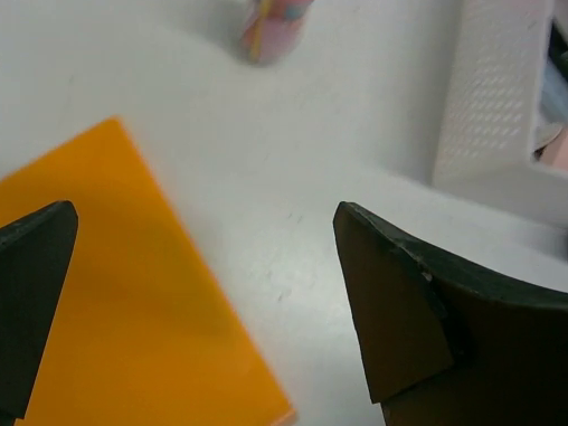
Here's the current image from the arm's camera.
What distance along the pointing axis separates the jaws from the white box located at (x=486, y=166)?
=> 0.087 m.
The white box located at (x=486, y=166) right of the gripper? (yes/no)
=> Yes.
